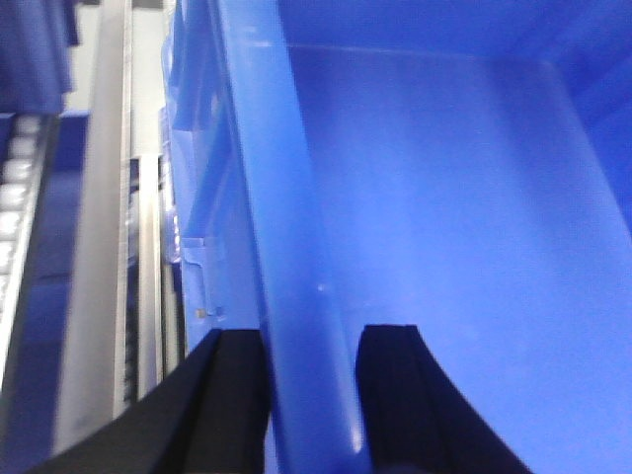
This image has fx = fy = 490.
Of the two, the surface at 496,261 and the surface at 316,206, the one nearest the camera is the surface at 316,206.
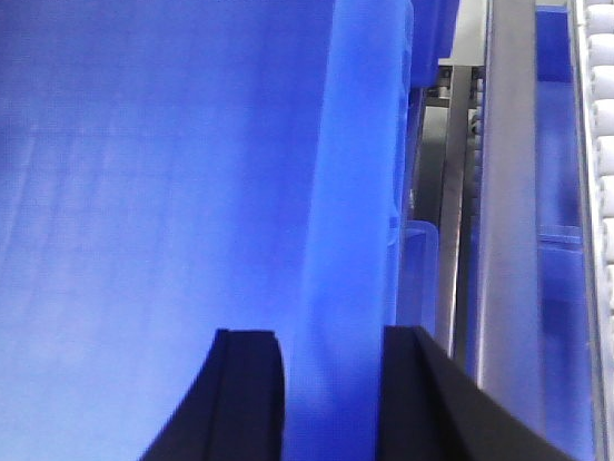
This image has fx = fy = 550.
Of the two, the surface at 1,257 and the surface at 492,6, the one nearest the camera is the surface at 1,257.
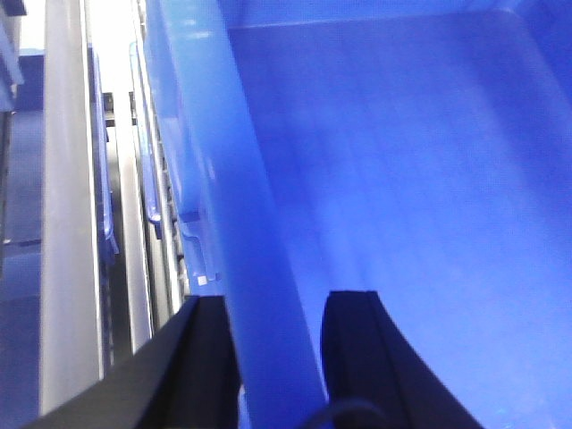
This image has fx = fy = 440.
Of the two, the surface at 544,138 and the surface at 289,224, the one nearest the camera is the surface at 289,224.
